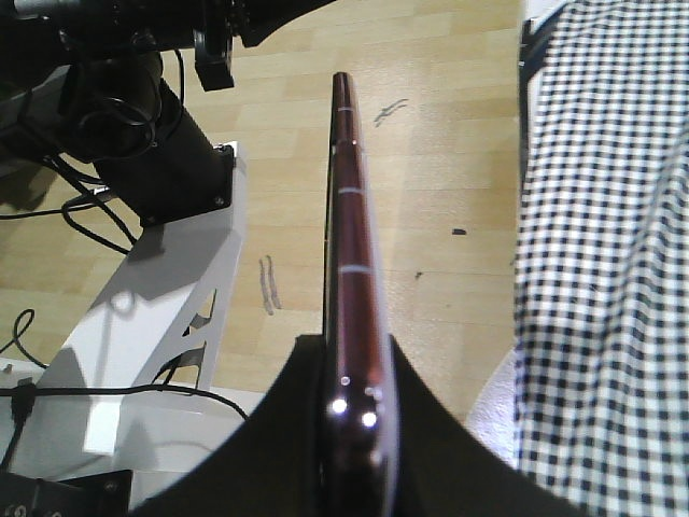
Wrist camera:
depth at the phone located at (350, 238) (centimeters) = 10.6
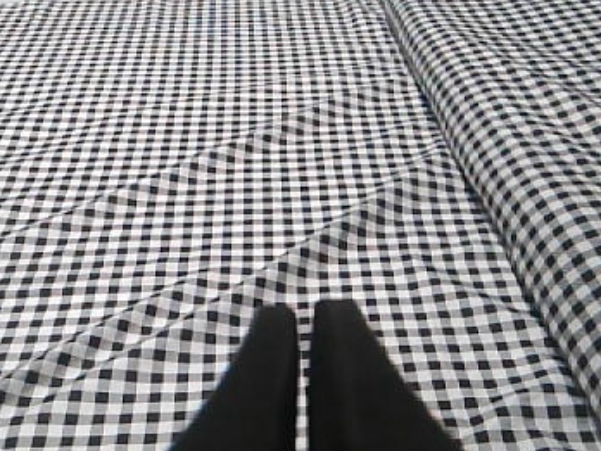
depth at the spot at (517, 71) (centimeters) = 98.3
